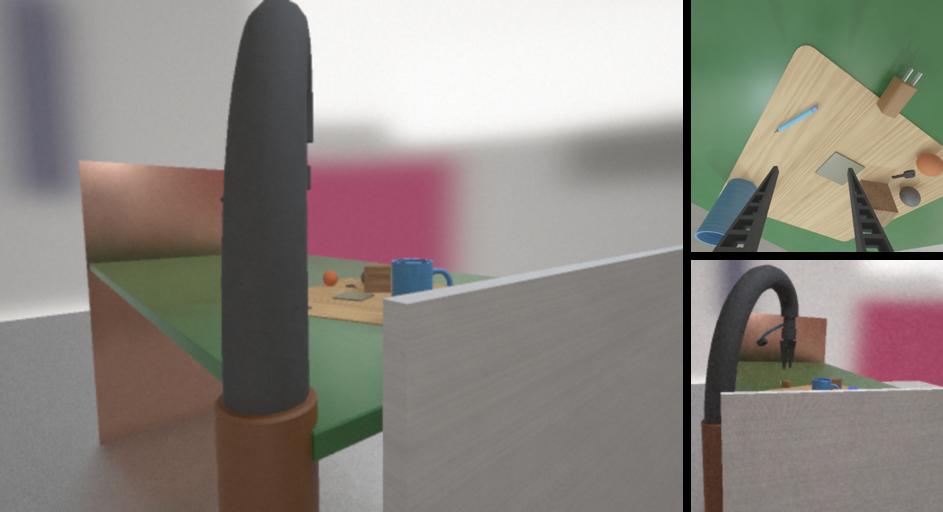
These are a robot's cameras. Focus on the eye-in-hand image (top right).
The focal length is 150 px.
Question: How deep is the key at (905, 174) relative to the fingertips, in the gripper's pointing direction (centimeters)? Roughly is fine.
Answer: 10 cm.

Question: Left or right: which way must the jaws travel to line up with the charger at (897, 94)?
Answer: Right.

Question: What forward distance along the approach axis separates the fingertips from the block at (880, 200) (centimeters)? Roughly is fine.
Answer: Close to 6 cm.

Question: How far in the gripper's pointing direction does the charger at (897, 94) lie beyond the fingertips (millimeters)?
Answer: Roughly 75 mm.

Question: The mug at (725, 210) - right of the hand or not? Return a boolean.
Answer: false

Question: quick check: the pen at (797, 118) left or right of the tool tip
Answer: Confirmed: left.

